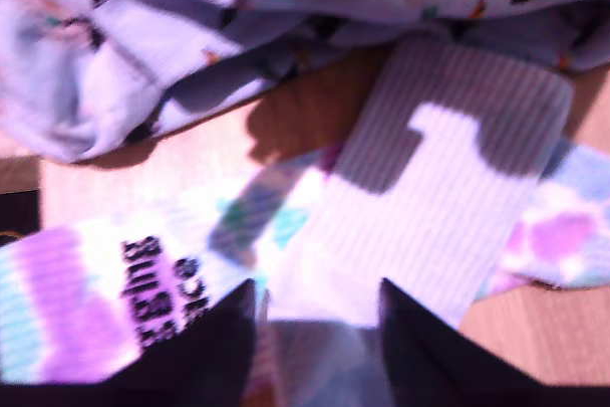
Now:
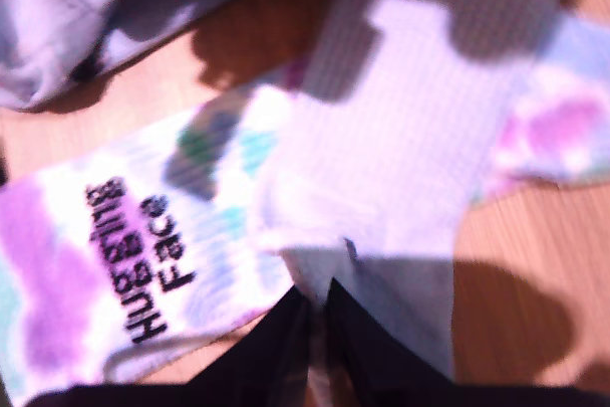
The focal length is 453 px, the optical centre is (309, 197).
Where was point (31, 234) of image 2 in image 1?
[60, 283]
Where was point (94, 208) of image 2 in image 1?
[131, 262]
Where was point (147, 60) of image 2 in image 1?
[195, 130]
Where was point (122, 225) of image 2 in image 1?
[156, 282]
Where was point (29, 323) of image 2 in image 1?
[47, 372]
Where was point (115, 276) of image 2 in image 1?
[143, 333]
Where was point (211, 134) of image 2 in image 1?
[247, 204]
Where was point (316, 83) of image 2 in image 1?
[346, 170]
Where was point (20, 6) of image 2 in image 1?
[88, 72]
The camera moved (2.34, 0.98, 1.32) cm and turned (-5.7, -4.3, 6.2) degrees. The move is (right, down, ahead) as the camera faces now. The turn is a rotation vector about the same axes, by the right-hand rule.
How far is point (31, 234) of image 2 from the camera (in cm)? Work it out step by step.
In image 1: (60, 283)
Lens distortion: small
With the camera's turn undone = (60, 283) rotated by (5.7, 4.3, -6.2) degrees = (114, 258)
Disparity in x = 114 - 31 = 83 px
Pixels from centre = 114 - 309 = -195 px
Depth = (focal length * move right - pixels from centre * move ahead) / disparity = (453 * 2.34 - (-195) * 1.32) / 83 = (1060.02 - (-257.4)) / 83 = 1317.42 / 83 = 15.9 cm
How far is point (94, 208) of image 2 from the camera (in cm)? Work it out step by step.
In image 1: (131, 262)
Lens distortion: small
With the camera's turn undone = (131, 262) rotated by (5.7, 4.3, -6.2) degrees = (176, 232)
Disparity in x = 176 - 94 = 82 px
Pixels from centre = 176 - 309 = -133 px
Depth = (focal length * move right - pixels from centre * move ahead) / disparity = (453 * 2.34 - (-133) * 1.32) / 82 = (1060.02 - (-175.56)) / 82 = 1235.58 / 82 = 15.1 cm
